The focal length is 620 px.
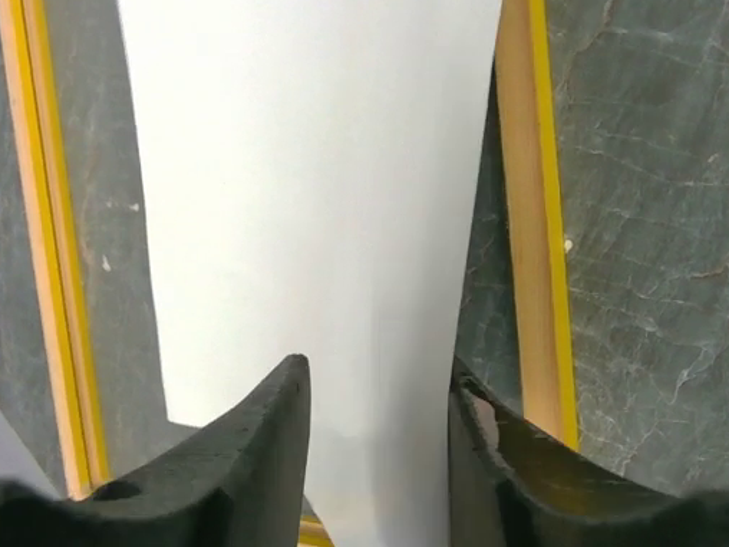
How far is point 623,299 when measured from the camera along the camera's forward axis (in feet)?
0.765

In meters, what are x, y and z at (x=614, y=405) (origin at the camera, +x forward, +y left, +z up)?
(0.239, -0.098, -0.052)

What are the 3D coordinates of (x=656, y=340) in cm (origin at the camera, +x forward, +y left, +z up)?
(22.9, -10.9, -2.5)

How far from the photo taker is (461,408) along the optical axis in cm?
10.4

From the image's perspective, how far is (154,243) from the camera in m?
0.355

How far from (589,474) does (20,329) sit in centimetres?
47.4

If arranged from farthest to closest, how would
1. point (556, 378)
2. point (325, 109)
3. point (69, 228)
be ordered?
point (69, 228), point (325, 109), point (556, 378)

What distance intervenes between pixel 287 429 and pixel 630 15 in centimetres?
19.9

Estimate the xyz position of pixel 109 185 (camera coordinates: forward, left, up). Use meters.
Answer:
(0.386, 0.157, 0.054)

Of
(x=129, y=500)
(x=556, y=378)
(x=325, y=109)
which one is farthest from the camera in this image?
(x=325, y=109)

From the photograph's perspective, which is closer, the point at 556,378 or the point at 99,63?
the point at 556,378

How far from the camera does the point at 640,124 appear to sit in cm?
22.4

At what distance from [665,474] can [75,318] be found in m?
0.354

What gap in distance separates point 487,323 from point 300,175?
0.354ft

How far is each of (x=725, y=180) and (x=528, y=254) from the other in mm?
71

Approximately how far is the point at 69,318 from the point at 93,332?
0.70 inches

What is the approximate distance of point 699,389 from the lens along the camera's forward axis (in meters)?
0.223

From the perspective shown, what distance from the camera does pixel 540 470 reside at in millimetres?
78

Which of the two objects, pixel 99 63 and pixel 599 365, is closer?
pixel 599 365

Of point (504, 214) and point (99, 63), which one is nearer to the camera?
point (504, 214)

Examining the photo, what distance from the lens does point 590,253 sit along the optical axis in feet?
0.781

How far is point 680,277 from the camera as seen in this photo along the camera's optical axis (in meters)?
0.222

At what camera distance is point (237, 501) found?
0.235ft
